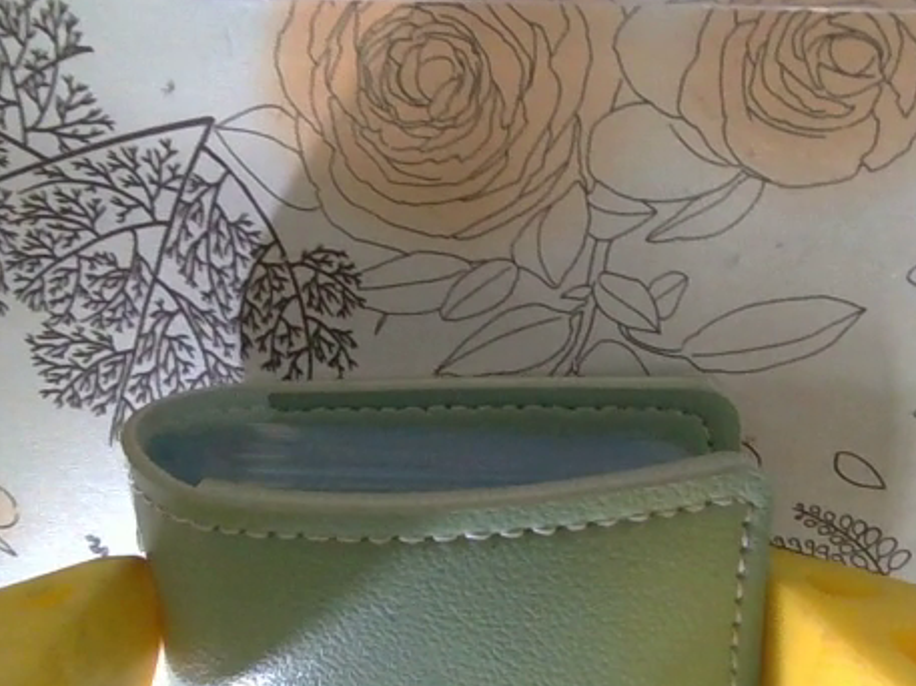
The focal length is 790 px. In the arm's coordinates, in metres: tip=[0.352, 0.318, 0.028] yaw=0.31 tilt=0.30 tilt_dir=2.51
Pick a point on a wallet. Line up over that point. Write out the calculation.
Wallet: pixel (445, 666)
Going straight down, the gripper lands at: (440, 592)
Offset right in the picture ≈ 0.003 m
Offset up in the picture ≈ 0.001 m
Picture right, in the arm's axes = (cos(yaw), sin(yaw)) = (cos(0.31), sin(0.31)) = (0.952, 0.305)
Picture up, in the arm's axes = (-sin(yaw), cos(yaw)) = (-0.305, 0.952)
Move = offset right × picture right + offset up × picture up = 0.003 × (0.952, 0.305) + 0.001 × (-0.305, 0.952) = (0.003, 0.002) m
Target = tip + move = (0.352, 0.318) + (0.003, 0.002) = (0.355, 0.320) m
Length of the move = √(0.003² + 0.002²) = 0.004 m
Lined up before the move (within 0.02 m)? 0.004 < 0.02, so yes
